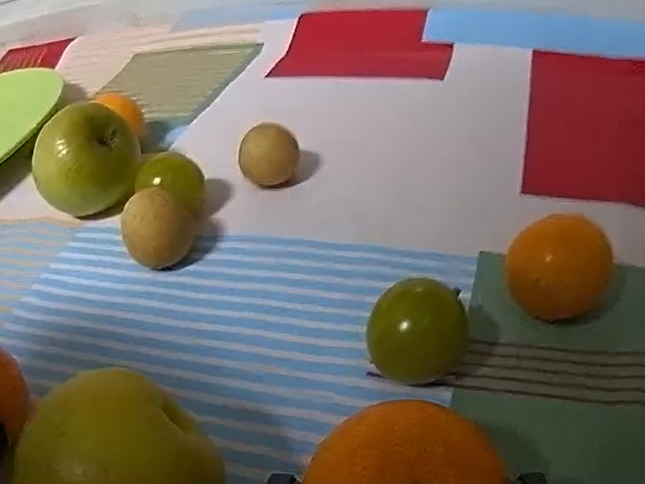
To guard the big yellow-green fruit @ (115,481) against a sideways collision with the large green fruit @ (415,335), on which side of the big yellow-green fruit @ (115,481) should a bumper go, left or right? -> right
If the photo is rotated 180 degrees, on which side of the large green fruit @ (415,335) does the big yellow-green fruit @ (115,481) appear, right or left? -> right
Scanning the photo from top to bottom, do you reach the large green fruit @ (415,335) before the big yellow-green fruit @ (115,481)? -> yes
